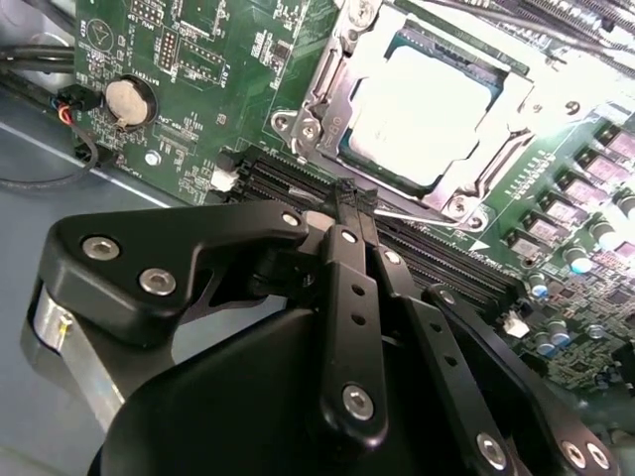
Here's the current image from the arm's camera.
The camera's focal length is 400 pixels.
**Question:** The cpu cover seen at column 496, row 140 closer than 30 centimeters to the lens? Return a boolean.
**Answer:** true

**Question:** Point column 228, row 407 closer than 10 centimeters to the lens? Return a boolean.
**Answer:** true

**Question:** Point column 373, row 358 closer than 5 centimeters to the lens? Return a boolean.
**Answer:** false

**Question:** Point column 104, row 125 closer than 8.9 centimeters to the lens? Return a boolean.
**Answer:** false

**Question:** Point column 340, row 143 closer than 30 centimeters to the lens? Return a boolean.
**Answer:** true

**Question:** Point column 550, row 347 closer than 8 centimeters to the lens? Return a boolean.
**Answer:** false

